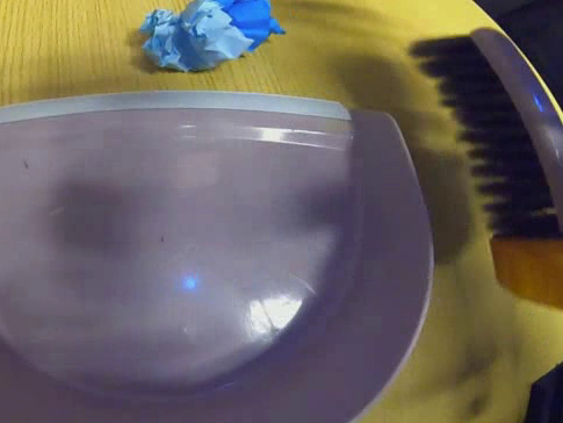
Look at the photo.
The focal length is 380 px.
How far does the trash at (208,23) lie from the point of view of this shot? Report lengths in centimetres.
The depth is 15.2 cm.
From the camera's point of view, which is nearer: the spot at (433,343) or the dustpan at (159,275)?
The dustpan at (159,275) is in front.
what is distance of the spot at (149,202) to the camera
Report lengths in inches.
Roughly 6.0 in.
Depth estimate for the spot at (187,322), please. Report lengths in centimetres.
14.3 cm.
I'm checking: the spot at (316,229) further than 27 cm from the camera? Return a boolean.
false
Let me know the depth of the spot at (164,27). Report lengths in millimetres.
It's roughly 157 mm from the lens.
